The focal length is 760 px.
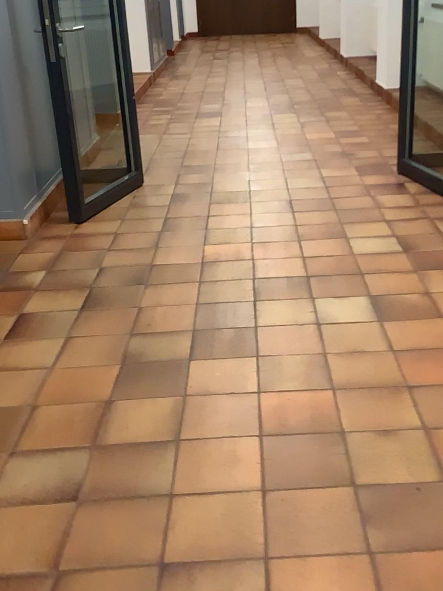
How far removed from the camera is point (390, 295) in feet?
10.4

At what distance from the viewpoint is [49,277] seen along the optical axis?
3626mm

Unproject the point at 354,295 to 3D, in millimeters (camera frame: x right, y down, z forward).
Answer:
(563, -2, 3202)

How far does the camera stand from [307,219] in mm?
4099

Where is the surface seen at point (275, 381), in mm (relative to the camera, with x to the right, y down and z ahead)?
(184, 290, 2592)

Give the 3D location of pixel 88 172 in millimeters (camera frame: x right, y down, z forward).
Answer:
(-785, -728, 4555)

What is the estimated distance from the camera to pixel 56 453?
2300 millimetres

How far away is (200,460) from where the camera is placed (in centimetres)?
222

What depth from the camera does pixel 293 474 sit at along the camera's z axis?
2.13 metres

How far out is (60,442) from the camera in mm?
2351

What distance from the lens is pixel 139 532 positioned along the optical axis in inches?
76.9

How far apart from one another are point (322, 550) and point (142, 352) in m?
1.19

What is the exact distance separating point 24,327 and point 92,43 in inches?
83.2

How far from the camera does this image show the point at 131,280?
11.5 ft

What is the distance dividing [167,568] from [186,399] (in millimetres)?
757

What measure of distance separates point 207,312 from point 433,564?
1.55 meters
